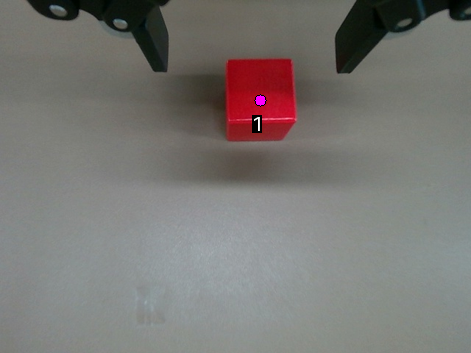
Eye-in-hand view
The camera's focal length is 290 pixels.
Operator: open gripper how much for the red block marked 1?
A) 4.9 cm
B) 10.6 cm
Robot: A
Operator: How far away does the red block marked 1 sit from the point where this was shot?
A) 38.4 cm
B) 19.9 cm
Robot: B
